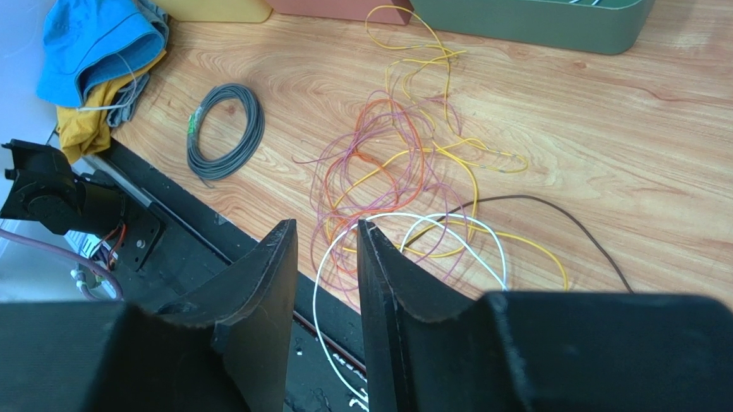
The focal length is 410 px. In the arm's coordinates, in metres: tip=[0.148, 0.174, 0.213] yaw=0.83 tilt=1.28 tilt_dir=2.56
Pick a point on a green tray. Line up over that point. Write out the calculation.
Green tray: pixel (543, 21)
Going straight down, the gripper lands at: (455, 285)
Offset right in the picture ≈ 0.097 m
Offset up in the picture ≈ 0.183 m
Picture right, in the arm's axes = (cos(yaw), sin(yaw)) = (cos(0.83), sin(0.83)) = (0.675, 0.738)
Picture up, in the arm's axes = (-sin(yaw), cos(yaw)) = (-0.738, 0.675)
Move = offset right × picture right + offset up × picture up = 0.097 × (0.675, 0.738) + 0.183 × (-0.738, 0.675) = (-0.070, 0.195) m
New position = tip + move = (0.148, 0.174) + (-0.070, 0.195) = (0.078, 0.369) m
Distance to move = √((-0.070)² + 0.195²) = 0.207 m
Lined up already (within 0.02 m)? 0.207 ≥ 0.02, so no
